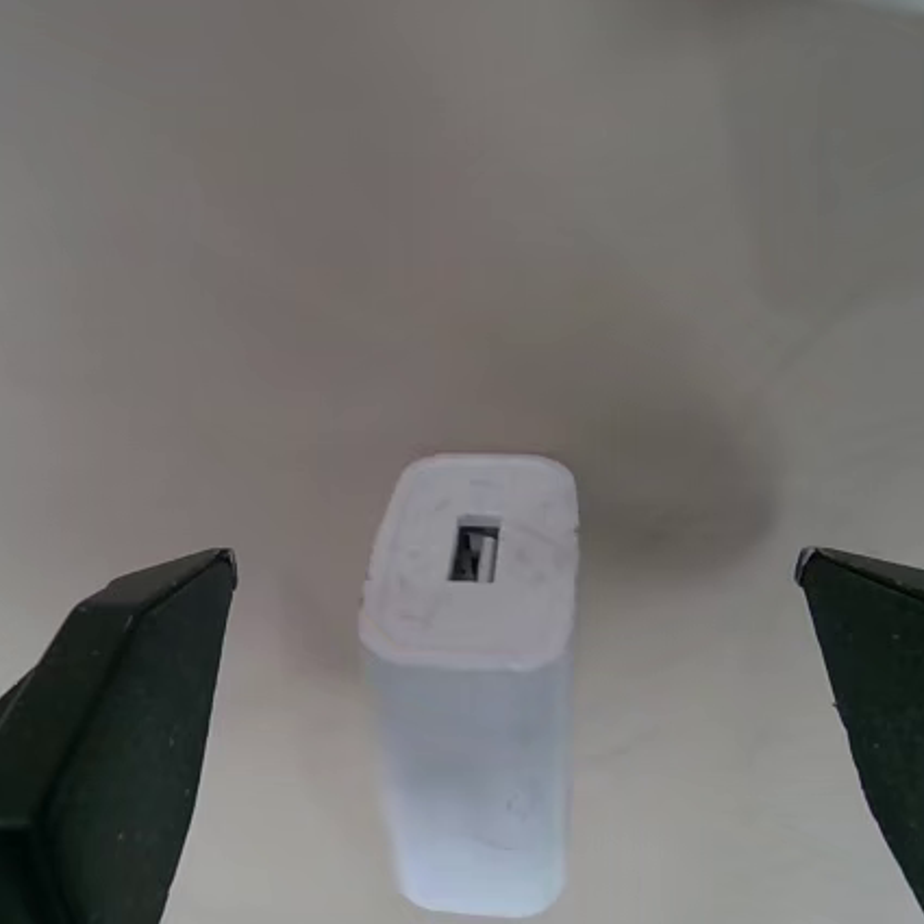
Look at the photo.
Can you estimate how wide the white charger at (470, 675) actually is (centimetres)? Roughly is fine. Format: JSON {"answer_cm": 2}
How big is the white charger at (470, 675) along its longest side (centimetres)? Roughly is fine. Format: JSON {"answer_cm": 6}
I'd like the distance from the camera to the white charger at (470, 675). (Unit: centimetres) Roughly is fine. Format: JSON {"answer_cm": 9}
